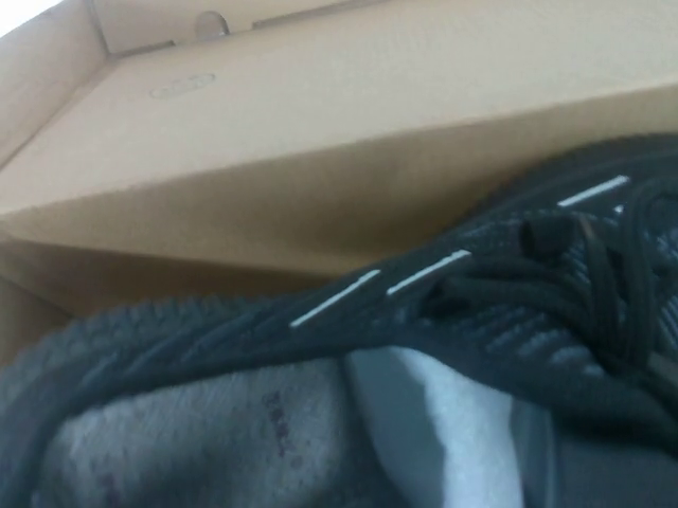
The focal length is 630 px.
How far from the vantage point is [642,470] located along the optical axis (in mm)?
73

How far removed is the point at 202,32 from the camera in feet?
1.235

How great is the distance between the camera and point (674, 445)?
3.37 inches

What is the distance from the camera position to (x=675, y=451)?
0.085m

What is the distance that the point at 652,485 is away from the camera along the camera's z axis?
0.228 ft

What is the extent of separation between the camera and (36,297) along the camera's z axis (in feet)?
0.879

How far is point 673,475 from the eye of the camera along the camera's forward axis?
0.072 m
